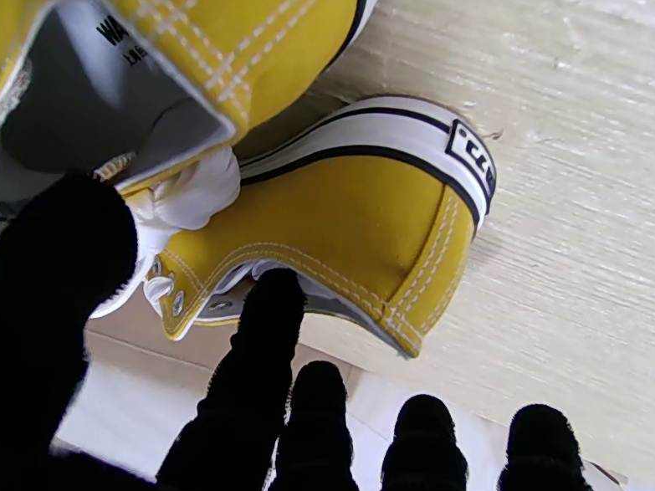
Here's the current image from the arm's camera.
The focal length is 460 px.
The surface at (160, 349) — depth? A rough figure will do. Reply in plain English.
39 centimeters from the camera.
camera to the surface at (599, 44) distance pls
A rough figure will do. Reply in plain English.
12 centimeters from the camera.
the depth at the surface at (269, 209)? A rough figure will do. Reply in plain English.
14 centimeters.
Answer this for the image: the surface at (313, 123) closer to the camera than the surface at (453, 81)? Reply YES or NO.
NO
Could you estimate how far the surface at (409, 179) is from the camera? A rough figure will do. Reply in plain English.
I'd say 14 centimeters.
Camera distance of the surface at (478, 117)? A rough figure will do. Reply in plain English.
15 centimeters, roughly.
